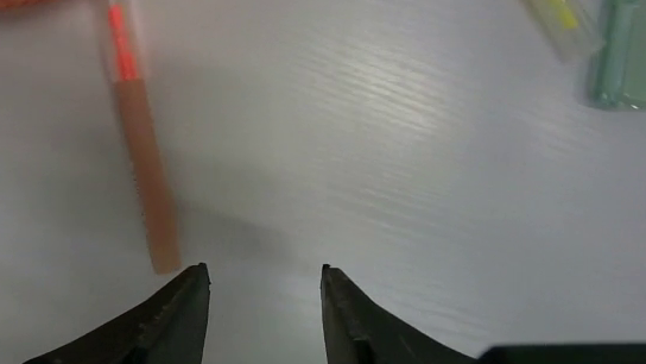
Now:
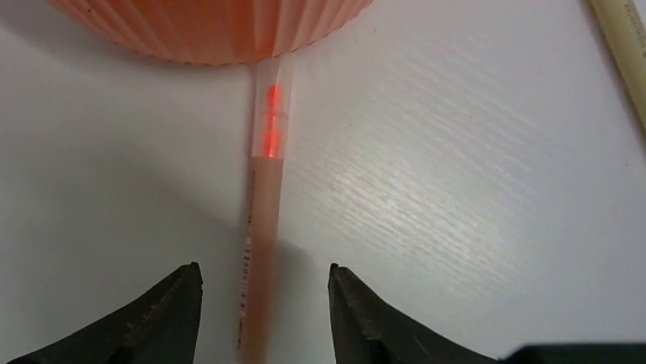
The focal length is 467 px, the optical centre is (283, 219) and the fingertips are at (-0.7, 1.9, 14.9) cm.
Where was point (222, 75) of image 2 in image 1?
[60, 3]
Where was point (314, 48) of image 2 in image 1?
out of view
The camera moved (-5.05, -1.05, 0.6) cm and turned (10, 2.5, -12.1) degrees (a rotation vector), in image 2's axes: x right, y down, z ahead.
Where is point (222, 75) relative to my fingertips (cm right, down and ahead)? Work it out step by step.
Match in image 1: (60, 3)
Lens distortion: small
With the camera's turn undone = (60, 3) rotated by (-10, -2.5, 12.1) degrees = (91, 51)
Parallax in x = 91 - 222 = -131 px
Pixels from centre = 91 - 283 = -192 px
Depth = (focal length · move right - pixels from centre · move ahead) / parallax = (467 · (-5.05) - (-192) · 0.6) / (-131) = (-2358.35 - (-115.2)) / (-131) = -2243.15 / (-131) = 17.1 cm
Right of the camera = (x - centre x) · depth / focal length = (222 - 283) · 17.1 / 467 = -2.2 cm
Down from the camera = (y - centre y) · depth / focal length = (75 - 219) · 17.1 / 467 = -5.3 cm
Offset = (right, down, depth) - fingertips = (-2.2, -5.3, 17.1) - (-0.7, 1.9, 14.9) = (-1.5, -7.2, 2.2) cm
Between the fingers? no
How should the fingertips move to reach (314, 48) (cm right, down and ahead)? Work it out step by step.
Match in image 1: out of view, so can't triangulate
Estimated depth ≈ 17.0 cm
Right of the camera = (x - centre x) · depth / focal length = (314 - 283) · 17.0 / 467 = 1.1 cm
Down from the camera = (y - centre y) · depth / focal length = (48 - 219) · 17.0 / 467 = -6.2 cm
Offset = (right, down, depth) - fingertips = (1.1, -6.2, 17.0) - (-0.7, 1.9, 14.9) = (1.8, -8.1, 2.1) cm
Between the fingers? no
